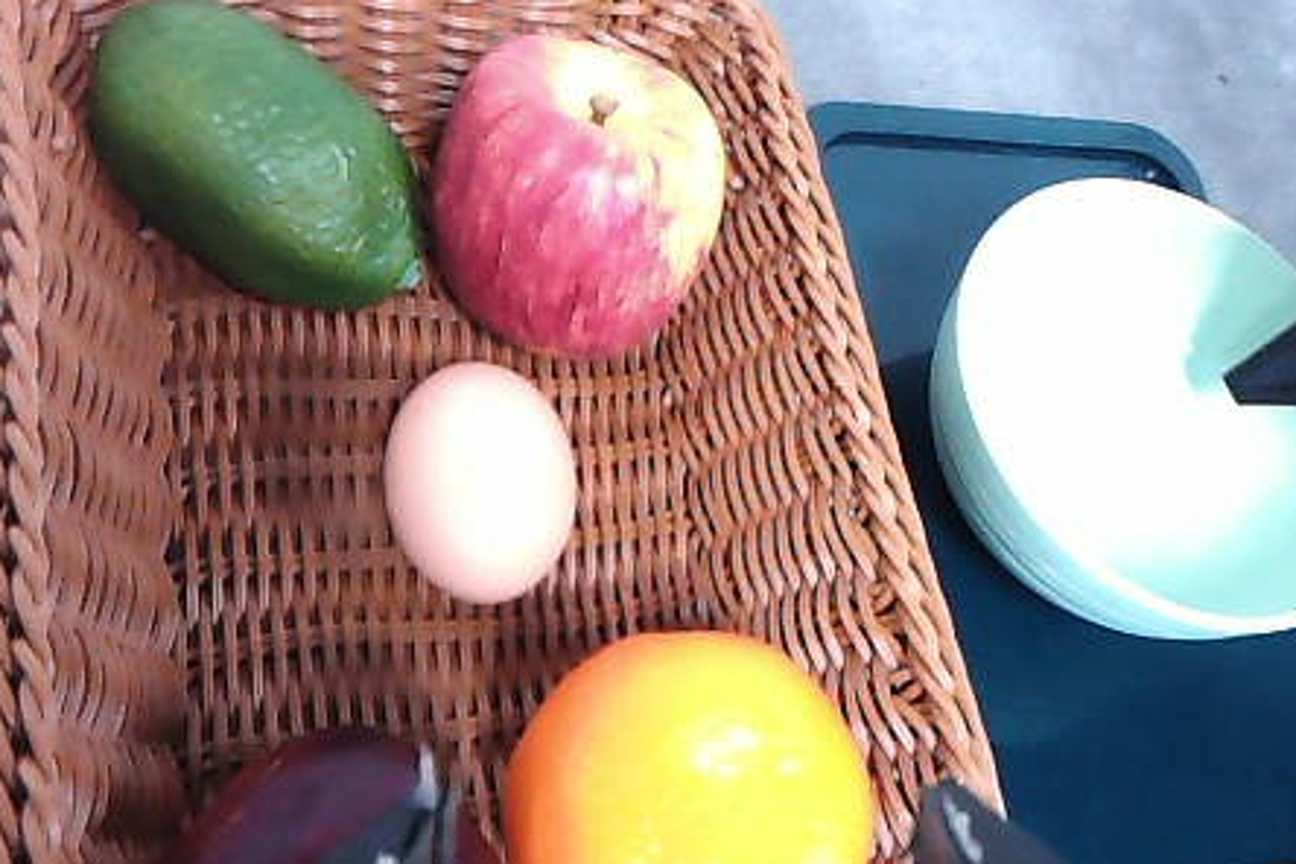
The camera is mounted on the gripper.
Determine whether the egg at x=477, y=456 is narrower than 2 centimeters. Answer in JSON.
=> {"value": false}
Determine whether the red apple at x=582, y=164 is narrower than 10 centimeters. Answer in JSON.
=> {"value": true}
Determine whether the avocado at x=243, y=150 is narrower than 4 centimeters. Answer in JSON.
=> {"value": false}
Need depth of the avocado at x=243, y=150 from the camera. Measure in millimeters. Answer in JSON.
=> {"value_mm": 295}
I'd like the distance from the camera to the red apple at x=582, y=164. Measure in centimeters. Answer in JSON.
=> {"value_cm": 29.9}
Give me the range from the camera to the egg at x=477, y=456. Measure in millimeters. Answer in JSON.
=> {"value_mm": 297}
